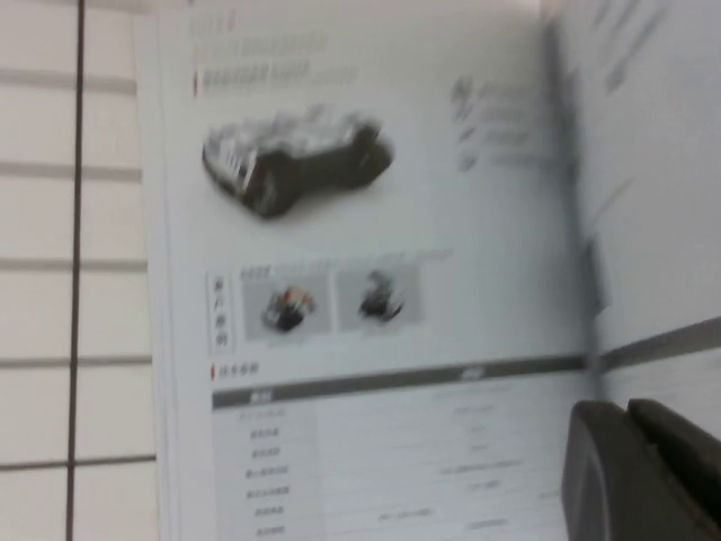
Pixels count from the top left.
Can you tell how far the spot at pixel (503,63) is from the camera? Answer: 0.37 meters
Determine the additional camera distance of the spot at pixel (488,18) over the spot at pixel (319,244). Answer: 0.05 meters
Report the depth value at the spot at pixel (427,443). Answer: 0.31 meters
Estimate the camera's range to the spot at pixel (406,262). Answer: 0.33 meters
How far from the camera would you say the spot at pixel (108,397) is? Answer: 0.30 meters
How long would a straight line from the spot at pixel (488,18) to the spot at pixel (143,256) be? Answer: 0.22 meters
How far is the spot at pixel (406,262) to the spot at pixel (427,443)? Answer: 0.09 meters
